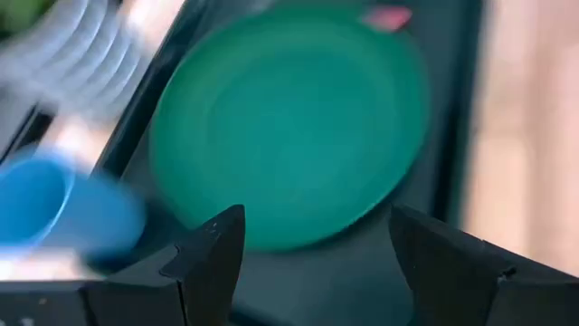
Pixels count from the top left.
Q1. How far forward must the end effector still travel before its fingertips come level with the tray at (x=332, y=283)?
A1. 9.8 cm or so.

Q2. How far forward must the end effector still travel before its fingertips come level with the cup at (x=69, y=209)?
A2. 8.5 cm or so.

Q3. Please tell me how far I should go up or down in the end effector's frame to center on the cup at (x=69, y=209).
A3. Go 4.4 cm down.

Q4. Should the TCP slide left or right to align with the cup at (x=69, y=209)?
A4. The cup at (x=69, y=209)? left.

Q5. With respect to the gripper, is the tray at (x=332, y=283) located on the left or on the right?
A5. The answer is right.

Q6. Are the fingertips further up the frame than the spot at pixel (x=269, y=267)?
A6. Yes.

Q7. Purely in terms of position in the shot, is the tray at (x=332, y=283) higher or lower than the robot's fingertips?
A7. In the shot, the tray at (x=332, y=283) appears lower than the robot's fingertips.

